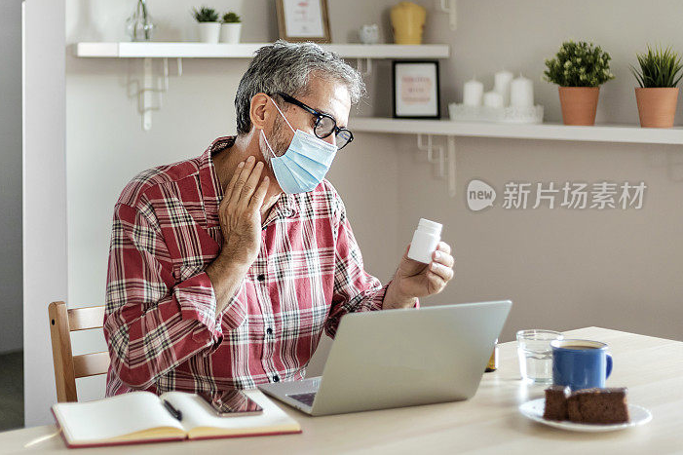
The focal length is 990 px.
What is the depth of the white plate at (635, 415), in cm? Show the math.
Edge pixels: (519, 411), (650, 421)
True size ~ 19.4 cm
Apparent size = sqrt((650 - 519)**2 + (421 - 411)**2) = 131 px
Depth = focal length * true size / apparent size = 990 * 19.4 / 131 = 146.6 cm
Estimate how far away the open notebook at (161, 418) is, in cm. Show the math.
Edge pixels: (56, 424), (282, 408)
True size ~ 31.7 cm
Apparent size = sqrt((282 - 56)**2 + (424 - 408)**2) = 227 px
Depth = focal length * true size / apparent size = 990 * 31.7 / 227 = 138.3 cm
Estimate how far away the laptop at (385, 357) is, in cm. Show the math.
Edge pixels: (259, 386), (489, 360)
True size ~ 34.6 cm
Apparent size = sqrt((489 - 259)**2 + (386 - 360)**2) = 231 px
Depth = focal length * true size / apparent size = 990 * 34.6 / 231 = 148.3 cm
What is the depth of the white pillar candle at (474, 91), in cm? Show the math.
Edge pixels: (473, 79), (473, 107)
True size ~ 9.4 cm
Apparent size = 107 - 79 = 28 px
Depth = focal length * true size / apparent size = 990 * 9.4 / 28 = 332.4 cm
